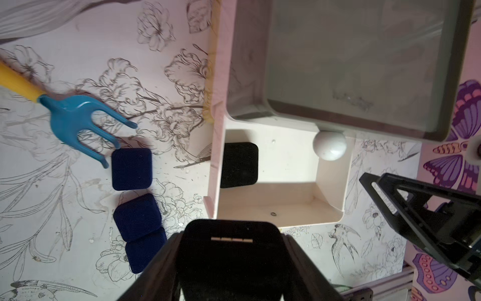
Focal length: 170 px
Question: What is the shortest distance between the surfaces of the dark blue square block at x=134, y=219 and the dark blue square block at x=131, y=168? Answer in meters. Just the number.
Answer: 0.017

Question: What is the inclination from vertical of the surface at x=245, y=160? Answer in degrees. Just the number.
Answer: 85

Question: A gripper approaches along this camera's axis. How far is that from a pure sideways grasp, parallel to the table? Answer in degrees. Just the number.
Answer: 68

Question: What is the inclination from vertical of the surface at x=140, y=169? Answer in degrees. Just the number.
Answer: 85

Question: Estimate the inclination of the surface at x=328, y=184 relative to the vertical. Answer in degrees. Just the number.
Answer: 9

